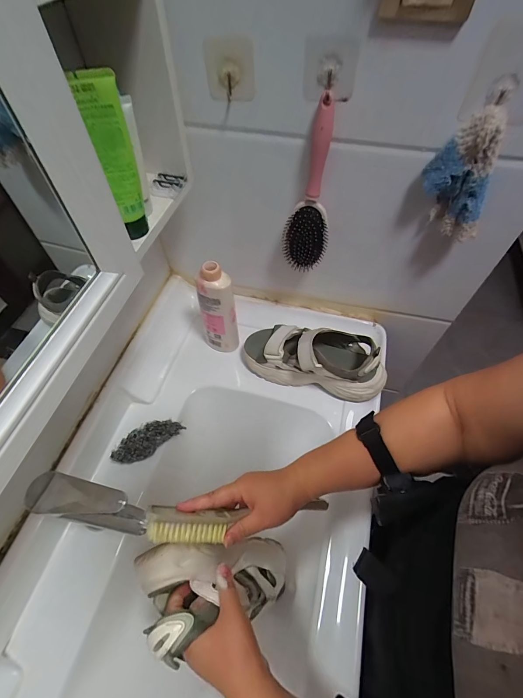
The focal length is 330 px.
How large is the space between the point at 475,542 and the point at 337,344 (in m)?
0.381

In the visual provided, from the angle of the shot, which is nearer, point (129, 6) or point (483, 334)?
point (129, 6)

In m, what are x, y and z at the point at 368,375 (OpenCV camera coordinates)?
(0.180, 0.045, 0.549)

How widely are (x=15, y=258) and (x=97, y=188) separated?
5.528 feet

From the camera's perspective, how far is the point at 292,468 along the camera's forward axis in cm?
40.2

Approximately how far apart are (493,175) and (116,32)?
46.4 centimetres

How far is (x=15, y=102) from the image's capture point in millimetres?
193

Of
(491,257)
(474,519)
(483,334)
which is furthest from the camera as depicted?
(483,334)

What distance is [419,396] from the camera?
1.232 feet

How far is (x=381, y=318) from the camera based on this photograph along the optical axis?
2.237 ft

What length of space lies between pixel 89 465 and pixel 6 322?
1473 mm

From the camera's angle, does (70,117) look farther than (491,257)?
No

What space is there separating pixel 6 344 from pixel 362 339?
5.676ft

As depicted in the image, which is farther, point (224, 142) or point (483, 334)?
point (483, 334)

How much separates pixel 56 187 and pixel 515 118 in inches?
18.48

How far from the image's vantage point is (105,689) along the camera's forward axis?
434mm

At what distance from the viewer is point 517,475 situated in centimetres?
23.8

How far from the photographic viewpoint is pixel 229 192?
54.7 cm

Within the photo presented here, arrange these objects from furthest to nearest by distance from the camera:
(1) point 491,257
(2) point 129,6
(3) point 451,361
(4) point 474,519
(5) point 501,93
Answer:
(3) point 451,361 → (1) point 491,257 → (5) point 501,93 → (2) point 129,6 → (4) point 474,519

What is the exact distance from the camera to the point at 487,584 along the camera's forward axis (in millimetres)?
221

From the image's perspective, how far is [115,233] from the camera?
0.302 meters

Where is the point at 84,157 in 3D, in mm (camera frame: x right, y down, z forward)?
(-134, -144, 246)

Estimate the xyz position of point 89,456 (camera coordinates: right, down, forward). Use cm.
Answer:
(-27.4, 17.1, 52.1)
